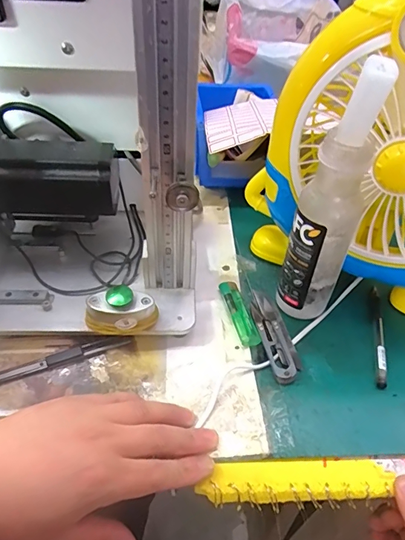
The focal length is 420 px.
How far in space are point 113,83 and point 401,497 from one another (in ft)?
1.305

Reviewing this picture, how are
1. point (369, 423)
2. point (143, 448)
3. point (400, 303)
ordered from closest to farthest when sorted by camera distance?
point (143, 448), point (369, 423), point (400, 303)

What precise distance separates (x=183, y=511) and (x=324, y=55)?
36.63 inches

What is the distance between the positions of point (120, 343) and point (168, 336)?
0.147ft

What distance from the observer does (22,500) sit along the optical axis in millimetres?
237

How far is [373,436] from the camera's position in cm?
32.0

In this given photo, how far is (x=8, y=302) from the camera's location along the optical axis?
38.8 centimetres

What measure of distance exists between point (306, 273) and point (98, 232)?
0.237m

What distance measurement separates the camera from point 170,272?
15.68 inches

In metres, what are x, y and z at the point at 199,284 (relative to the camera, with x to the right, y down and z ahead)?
(-0.003, 0.015, 0.441)

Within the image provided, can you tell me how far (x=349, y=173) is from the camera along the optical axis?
31.0cm

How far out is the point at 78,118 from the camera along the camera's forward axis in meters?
0.421

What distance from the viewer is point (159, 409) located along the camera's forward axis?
30.8 centimetres

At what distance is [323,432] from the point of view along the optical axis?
322 mm

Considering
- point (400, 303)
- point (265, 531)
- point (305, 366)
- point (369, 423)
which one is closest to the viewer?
point (369, 423)

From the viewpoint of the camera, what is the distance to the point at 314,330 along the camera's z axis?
0.411 metres

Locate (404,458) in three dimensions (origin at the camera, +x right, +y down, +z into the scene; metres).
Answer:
(0.154, 0.144, 0.311)

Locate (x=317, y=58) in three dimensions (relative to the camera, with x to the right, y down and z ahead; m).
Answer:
(0.093, -0.172, 0.348)

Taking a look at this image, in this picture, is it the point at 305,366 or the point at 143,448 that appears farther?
the point at 305,366

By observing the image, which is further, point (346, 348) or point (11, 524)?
point (346, 348)

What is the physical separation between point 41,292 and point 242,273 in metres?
0.208

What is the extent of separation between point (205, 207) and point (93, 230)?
146mm
